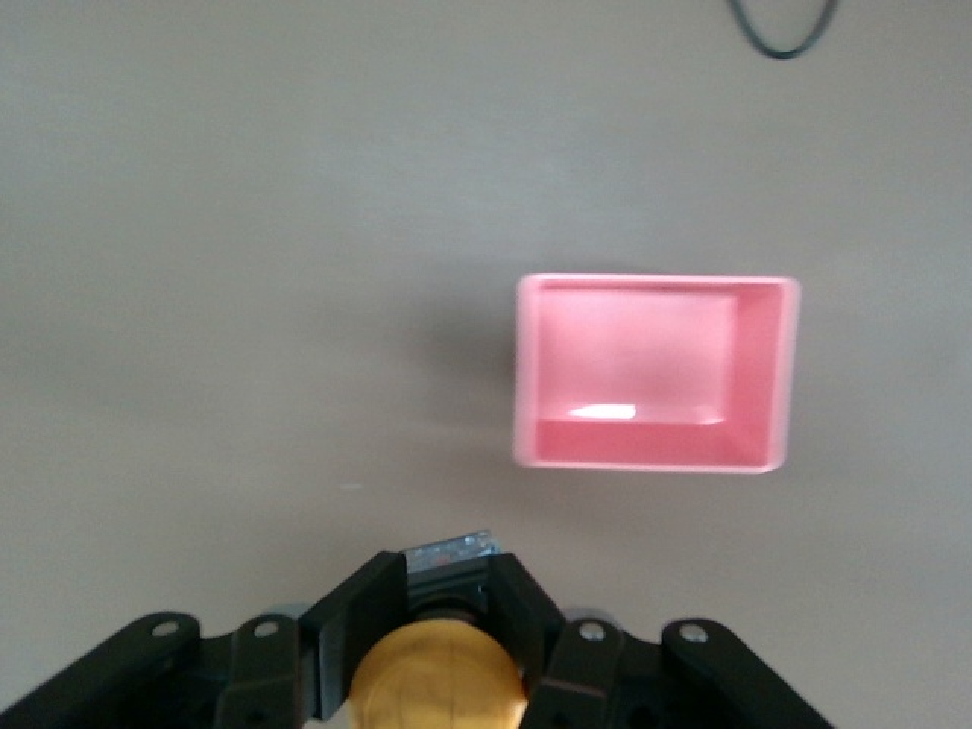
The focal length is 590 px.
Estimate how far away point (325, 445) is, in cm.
41.5
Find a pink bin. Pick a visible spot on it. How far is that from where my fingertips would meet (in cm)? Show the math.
Where the fingertips would meet: pixel (451, 580), depth ≈ 16.4 cm
Pink bin: pixel (649, 372), depth ≈ 39.1 cm
Ahead = object depth − fingertip depth = 39.1 − 16.4 = 22.7 cm
Right of the fingertips ≈ 11.7 cm
Down from the fingertips ≈ -5.6 cm
Total distance = √(ahead² + right² + down²) = √(22.7² + 11.7² + (-5.6)²) = 26.1 cm
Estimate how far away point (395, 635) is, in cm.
13.0
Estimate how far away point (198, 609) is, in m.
0.444
